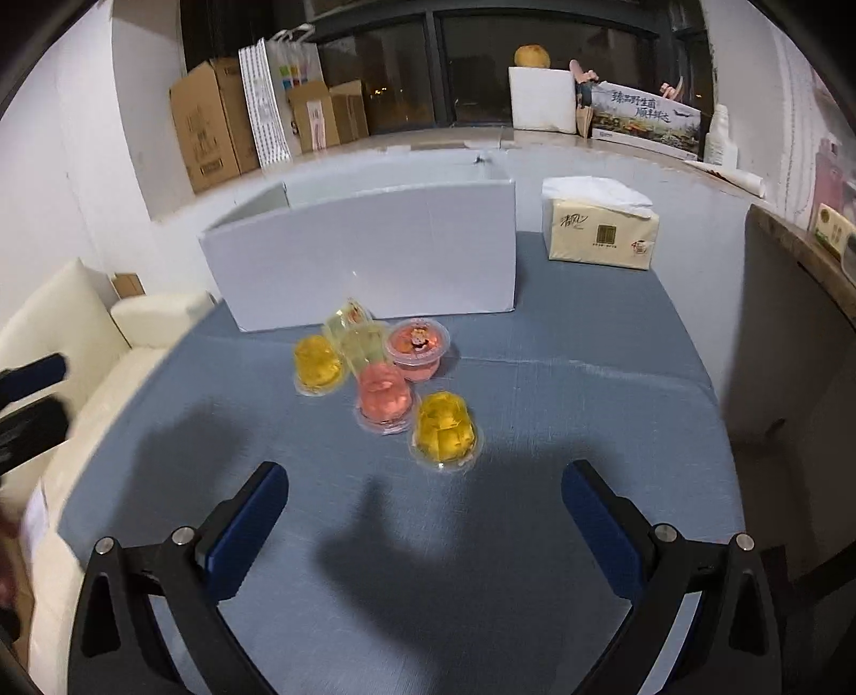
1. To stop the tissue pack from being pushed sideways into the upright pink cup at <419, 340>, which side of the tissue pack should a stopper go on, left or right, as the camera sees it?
left
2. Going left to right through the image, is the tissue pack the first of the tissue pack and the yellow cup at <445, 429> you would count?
no
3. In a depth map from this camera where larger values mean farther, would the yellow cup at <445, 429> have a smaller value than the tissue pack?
yes
